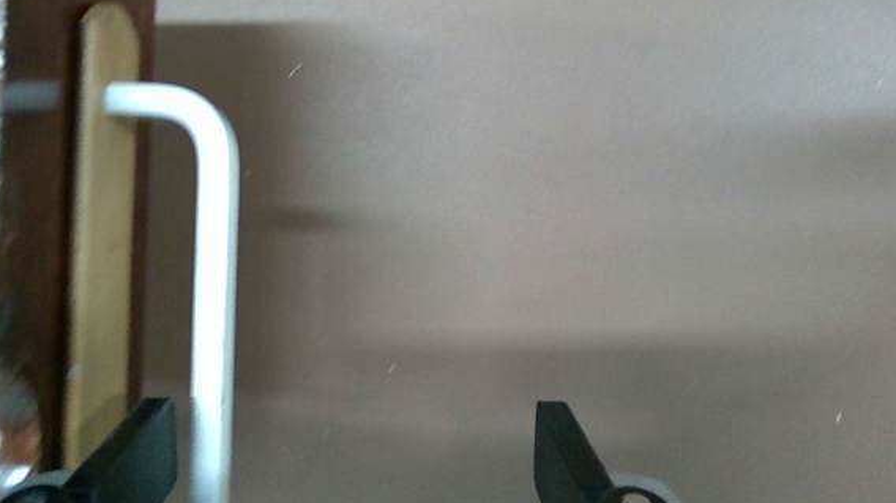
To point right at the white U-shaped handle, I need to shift 42 mm to the left and 83 mm up.
